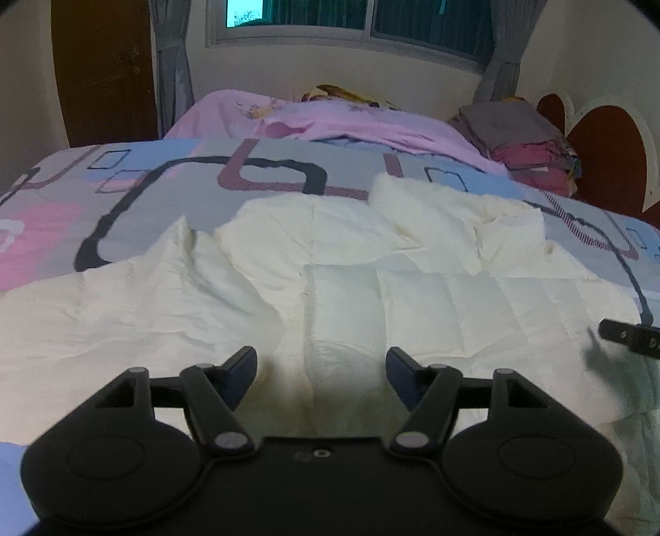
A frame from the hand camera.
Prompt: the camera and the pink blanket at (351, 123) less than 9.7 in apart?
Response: No

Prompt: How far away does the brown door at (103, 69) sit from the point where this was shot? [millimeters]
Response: Somewhere near 1134 mm.

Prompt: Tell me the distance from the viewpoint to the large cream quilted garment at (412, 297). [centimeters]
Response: Estimated at 22.7 cm.

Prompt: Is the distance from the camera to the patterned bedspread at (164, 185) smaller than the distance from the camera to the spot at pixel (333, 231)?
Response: No

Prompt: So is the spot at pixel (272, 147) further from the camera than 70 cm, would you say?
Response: No

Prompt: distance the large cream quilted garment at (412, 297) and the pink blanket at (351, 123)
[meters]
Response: They're about 0.496 m apart.

